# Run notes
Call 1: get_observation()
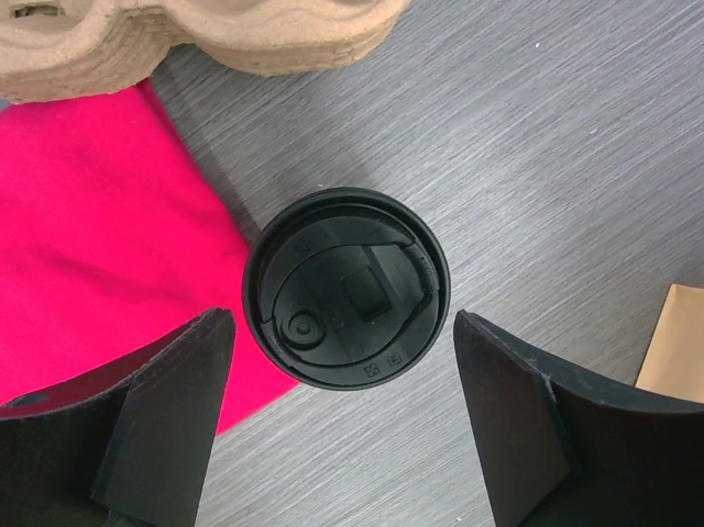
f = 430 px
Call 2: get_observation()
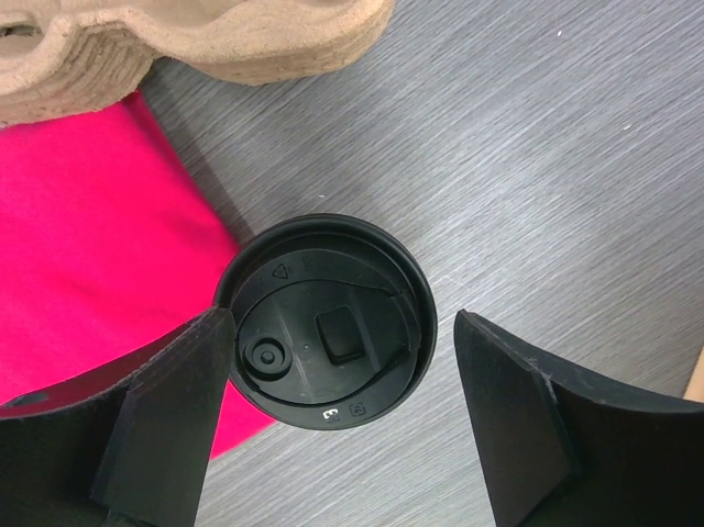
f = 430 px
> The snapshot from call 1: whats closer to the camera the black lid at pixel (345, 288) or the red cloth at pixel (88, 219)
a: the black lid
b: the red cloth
a: the black lid
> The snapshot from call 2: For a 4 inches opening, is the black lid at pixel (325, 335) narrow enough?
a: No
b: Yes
b: Yes
